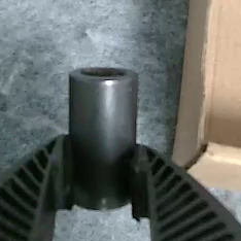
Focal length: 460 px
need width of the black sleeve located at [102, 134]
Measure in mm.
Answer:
Roughly 17 millimeters.
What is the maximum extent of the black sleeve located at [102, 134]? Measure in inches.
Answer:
About 1.5 inches.
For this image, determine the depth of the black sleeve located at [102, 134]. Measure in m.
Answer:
0.122 meters.
